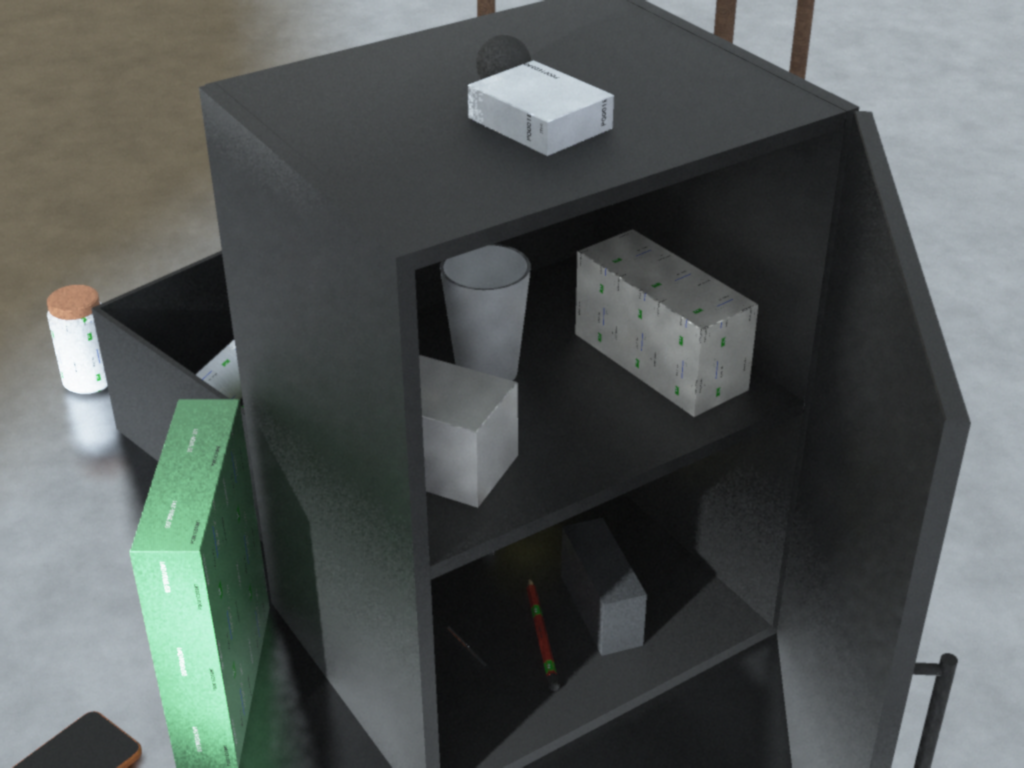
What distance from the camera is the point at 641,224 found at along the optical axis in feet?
4.496

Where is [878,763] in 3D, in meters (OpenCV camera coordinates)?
(0.240, 0.248, 0.935)

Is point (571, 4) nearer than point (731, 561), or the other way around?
point (571, 4)

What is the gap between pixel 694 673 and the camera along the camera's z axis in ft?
4.493

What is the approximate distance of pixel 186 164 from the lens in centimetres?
224.4

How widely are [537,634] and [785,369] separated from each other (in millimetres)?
362

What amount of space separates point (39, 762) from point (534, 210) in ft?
2.323

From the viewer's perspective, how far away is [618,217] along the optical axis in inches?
55.13

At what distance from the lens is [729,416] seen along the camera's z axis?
1.229 m

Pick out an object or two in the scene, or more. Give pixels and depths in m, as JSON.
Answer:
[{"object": "pencil", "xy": [542, 637], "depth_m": 1.383}, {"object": "box", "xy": [466, 429], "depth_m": 1.092}]

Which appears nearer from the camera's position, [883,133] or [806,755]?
[806,755]

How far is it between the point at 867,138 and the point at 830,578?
33.9 centimetres

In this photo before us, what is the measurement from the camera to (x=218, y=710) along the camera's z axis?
1.237 meters

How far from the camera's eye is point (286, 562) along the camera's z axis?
1.358m

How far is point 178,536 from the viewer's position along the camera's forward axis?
1143mm

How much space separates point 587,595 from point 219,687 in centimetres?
36.6

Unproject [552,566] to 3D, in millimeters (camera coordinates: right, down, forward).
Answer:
(42, 189, 1477)
